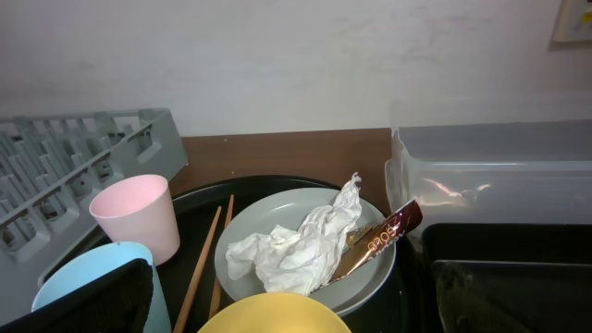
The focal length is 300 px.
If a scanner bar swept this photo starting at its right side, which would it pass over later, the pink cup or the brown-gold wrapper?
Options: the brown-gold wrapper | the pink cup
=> the pink cup
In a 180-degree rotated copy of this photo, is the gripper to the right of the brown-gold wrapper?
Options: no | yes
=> yes
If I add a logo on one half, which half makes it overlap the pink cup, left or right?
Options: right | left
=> left
